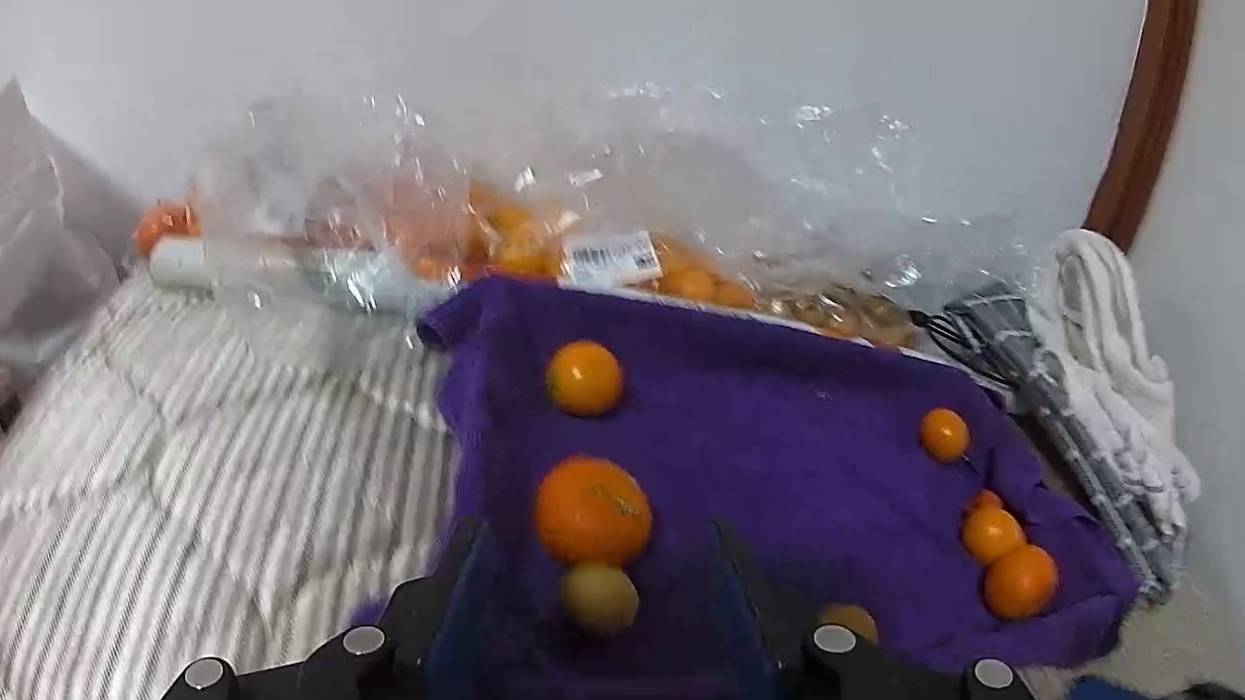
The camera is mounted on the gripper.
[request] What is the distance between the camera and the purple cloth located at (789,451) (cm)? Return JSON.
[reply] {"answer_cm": 27.3}
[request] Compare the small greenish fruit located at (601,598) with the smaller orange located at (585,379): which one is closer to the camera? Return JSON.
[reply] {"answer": "small greenish fruit"}
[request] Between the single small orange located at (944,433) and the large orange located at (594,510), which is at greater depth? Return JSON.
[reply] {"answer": "single small orange"}
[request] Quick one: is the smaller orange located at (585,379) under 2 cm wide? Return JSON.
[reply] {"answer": false}
